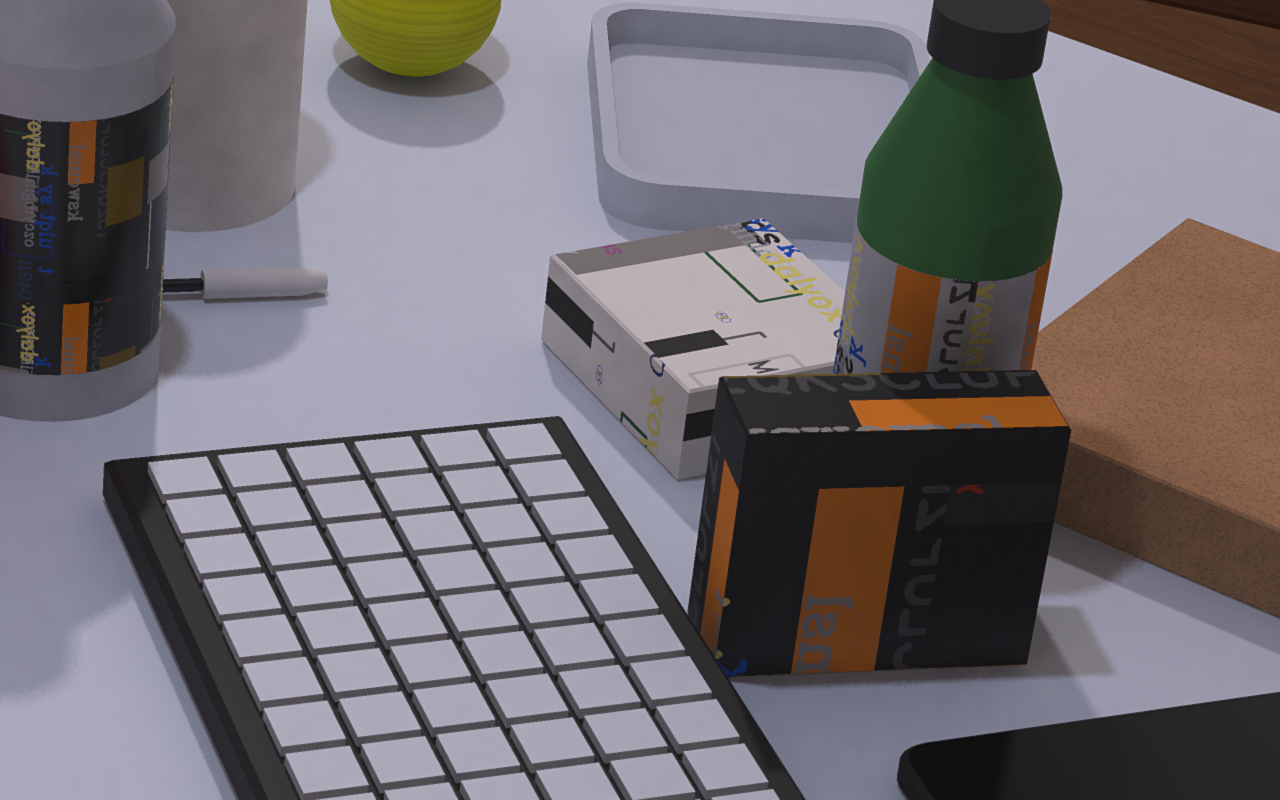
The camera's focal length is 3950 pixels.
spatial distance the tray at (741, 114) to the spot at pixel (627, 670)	34 cm
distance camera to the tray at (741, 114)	129 cm
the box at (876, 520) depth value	100 cm
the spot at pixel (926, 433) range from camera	99 cm
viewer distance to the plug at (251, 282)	116 cm
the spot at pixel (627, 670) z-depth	99 cm
